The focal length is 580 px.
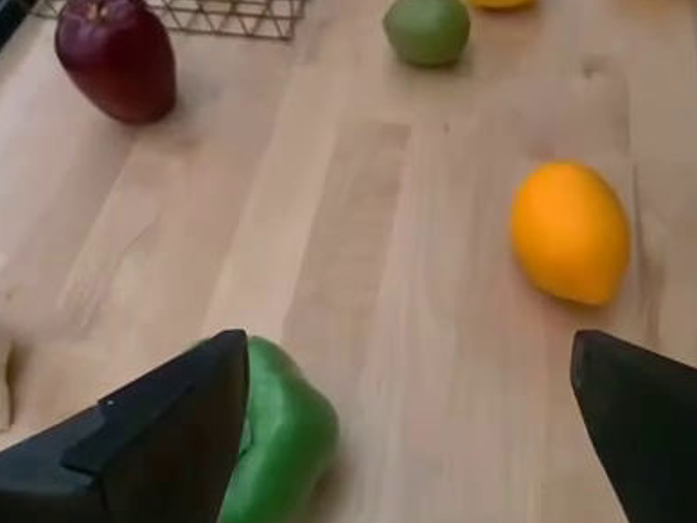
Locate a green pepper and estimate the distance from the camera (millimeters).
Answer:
[273,448], 214 millimeters

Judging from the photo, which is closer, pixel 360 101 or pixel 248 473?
pixel 248 473

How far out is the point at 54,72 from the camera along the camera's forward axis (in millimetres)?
457

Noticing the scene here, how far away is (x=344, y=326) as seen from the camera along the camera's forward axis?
0.317 meters

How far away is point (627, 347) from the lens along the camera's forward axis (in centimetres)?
9.4

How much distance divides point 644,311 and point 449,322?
10.2cm

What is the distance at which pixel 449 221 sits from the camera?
34.5 cm

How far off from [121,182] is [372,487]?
0.256 metres

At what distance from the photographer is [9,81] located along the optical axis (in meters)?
0.458

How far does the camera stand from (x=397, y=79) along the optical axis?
1.350 feet

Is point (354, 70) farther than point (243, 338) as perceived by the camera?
Yes

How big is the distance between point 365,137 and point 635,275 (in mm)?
186

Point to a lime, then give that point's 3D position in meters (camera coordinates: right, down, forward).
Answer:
[426,26], at (0.052, -0.157, 0.388)

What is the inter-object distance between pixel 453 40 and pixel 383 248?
0.523ft

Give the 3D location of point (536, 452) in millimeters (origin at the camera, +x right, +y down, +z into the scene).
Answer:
(89, 90, 273)

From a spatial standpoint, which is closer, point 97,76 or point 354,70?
point 97,76

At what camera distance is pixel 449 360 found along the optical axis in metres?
0.301

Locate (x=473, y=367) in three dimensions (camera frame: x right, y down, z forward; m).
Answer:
(0.064, 0.054, 0.297)

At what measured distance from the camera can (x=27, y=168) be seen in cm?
40.6
